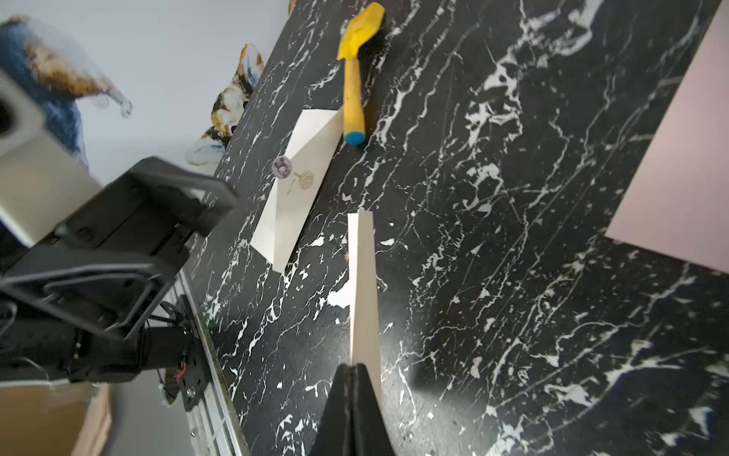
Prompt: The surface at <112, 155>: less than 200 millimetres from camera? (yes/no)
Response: no

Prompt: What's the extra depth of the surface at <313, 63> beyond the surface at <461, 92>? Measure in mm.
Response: about 177 millimetres

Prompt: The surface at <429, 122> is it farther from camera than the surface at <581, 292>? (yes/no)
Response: yes

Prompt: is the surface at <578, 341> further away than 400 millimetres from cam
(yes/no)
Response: no

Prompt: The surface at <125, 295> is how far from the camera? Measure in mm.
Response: about 164 millimetres

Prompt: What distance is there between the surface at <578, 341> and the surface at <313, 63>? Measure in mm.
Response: about 463 millimetres

